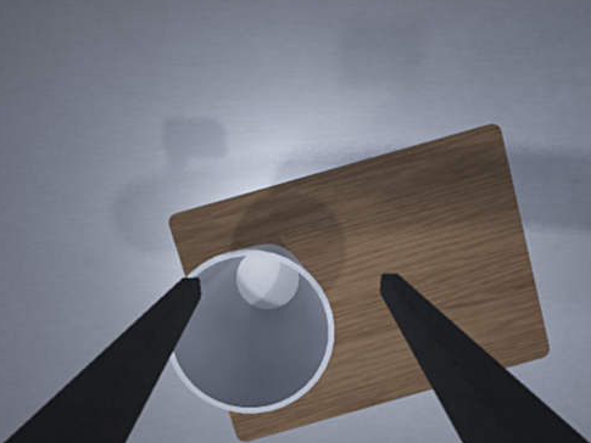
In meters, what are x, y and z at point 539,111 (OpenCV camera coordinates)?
(0.224, -0.101, 0.261)

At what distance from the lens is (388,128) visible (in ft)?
0.854

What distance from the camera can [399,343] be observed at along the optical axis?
0.274 meters

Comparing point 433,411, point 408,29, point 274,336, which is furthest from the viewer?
point 433,411

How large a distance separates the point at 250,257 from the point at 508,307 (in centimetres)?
25.2

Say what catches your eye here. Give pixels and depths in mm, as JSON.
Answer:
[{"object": "cup", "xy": [255, 331], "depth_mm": 228}]

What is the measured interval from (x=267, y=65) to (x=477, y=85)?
0.190 m

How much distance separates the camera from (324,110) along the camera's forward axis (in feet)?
0.848

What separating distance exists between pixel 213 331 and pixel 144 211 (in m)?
0.135

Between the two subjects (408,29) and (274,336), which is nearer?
(274,336)

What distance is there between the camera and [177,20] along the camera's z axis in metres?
0.252

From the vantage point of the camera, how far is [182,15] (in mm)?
252

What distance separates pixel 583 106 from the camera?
0.856 ft

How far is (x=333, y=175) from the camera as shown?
26.2cm

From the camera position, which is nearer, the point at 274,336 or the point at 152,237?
the point at 274,336

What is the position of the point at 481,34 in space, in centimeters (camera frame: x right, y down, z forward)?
(16.7, -16.8, 25.5)

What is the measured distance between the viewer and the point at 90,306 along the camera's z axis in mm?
269

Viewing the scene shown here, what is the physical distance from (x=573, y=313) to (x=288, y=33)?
0.377 meters
